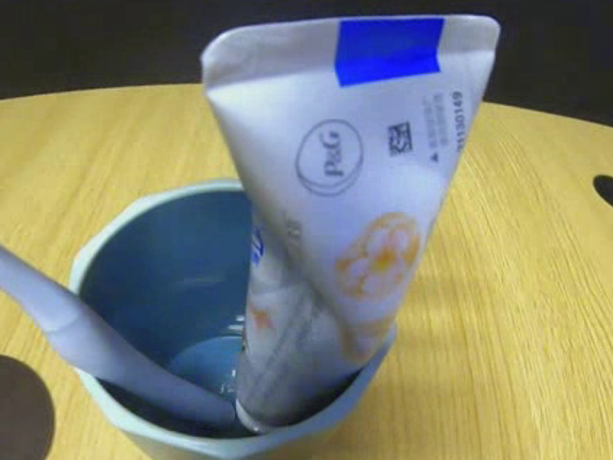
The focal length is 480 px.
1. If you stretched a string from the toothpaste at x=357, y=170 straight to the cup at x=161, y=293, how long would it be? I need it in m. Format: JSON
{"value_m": 0.126}
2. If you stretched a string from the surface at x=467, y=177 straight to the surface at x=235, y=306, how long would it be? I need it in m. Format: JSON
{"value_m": 0.238}
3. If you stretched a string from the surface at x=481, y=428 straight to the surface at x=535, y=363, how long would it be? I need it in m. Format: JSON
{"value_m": 0.059}
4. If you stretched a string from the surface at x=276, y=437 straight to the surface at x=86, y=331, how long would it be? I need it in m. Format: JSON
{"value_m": 0.055}
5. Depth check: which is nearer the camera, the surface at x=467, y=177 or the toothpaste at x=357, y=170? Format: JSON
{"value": "toothpaste at x=357, y=170"}
